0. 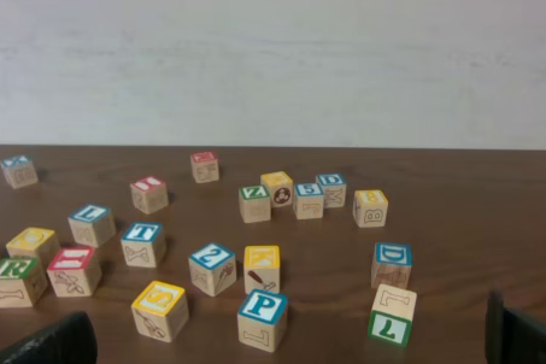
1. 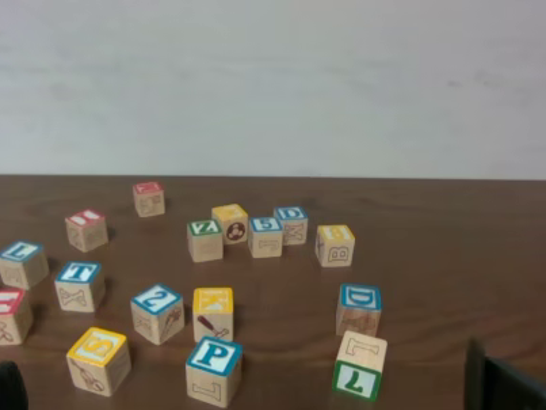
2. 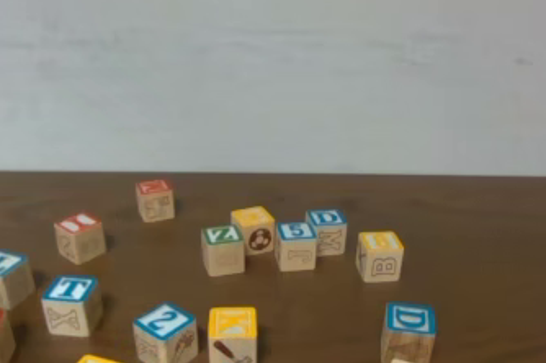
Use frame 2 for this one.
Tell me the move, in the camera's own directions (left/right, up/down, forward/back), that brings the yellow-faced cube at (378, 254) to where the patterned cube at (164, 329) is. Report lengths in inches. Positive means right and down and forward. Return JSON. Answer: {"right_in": -6.1, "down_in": 1.8, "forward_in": -3.7}
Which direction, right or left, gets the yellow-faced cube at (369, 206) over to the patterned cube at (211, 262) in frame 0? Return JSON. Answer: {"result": "left"}
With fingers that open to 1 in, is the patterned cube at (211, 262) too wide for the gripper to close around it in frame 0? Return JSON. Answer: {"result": true}
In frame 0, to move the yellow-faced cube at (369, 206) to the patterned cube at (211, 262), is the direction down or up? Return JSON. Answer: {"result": "down"}
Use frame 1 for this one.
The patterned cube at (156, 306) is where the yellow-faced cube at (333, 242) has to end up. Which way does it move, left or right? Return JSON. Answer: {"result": "left"}
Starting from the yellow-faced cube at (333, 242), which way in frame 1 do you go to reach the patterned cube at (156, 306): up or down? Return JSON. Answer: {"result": "down"}
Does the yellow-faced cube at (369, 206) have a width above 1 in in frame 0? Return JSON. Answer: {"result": true}
